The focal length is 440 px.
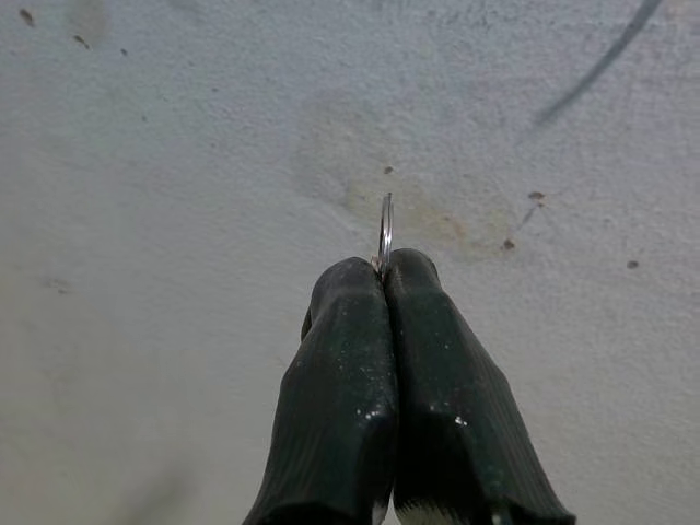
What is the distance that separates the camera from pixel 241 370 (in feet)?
0.966

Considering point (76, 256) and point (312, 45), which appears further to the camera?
point (76, 256)

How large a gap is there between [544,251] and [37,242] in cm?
31.8

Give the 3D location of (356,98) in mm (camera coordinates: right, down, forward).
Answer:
(3, -67, 192)

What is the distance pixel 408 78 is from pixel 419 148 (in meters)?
0.029

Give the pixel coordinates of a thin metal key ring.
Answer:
(385, 232)

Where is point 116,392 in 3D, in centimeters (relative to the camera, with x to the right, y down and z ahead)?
(-18.7, 11.2, 35.7)

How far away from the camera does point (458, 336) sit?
0.067m

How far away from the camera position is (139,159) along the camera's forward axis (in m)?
0.243

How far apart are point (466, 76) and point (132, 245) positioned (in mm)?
217

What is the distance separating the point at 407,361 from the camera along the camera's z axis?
64mm

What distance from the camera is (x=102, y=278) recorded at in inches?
11.76

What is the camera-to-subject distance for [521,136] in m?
0.177

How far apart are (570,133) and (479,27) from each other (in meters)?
0.053

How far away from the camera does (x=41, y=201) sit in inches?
11.15

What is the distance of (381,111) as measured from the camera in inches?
7.53

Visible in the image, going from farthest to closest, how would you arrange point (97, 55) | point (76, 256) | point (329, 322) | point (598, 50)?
point (76, 256)
point (97, 55)
point (598, 50)
point (329, 322)

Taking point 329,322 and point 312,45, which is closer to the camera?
point 329,322
